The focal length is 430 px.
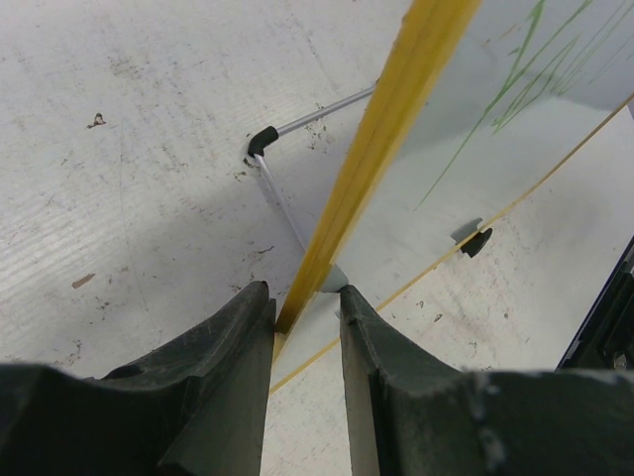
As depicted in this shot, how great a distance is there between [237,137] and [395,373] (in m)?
0.248

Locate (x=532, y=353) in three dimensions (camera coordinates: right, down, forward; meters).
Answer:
(0.228, 0.122, 0.448)

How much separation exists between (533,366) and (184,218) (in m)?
0.388

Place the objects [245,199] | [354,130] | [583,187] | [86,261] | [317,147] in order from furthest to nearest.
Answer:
[583,187] → [354,130] → [317,147] → [245,199] → [86,261]

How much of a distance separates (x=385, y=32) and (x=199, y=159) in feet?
0.707

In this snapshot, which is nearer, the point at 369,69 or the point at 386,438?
the point at 386,438

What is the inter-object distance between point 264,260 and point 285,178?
62 millimetres

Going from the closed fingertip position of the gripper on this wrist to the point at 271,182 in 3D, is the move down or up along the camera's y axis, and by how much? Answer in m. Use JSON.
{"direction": "up", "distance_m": 0.057}

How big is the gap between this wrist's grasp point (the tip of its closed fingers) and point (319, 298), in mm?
13

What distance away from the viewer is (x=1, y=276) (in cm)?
21.6

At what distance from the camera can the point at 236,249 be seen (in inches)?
11.18

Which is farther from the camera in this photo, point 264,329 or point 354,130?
point 354,130

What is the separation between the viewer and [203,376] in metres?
0.069

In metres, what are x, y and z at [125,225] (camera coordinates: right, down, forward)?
(-0.111, -0.007, 0.249)

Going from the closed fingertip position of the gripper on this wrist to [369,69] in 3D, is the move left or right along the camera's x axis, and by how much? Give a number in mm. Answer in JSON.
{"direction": "right", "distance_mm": 49}

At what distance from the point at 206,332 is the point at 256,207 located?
204mm

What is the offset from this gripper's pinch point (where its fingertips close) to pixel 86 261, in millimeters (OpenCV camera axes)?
(-123, -6, 87)

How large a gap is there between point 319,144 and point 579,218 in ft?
1.255

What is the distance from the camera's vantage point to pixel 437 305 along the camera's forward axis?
38.1 cm

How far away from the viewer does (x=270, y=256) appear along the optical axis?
0.296 metres

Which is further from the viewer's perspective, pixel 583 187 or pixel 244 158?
pixel 583 187

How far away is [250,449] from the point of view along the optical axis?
102mm

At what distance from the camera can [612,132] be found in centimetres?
60.3

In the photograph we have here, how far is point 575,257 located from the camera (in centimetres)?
51.2

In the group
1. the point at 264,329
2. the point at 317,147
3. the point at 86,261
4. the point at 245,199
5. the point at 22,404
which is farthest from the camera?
the point at 317,147

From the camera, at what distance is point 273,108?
0.311 m

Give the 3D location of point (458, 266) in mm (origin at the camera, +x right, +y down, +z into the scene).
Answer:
(133, 27, 401)
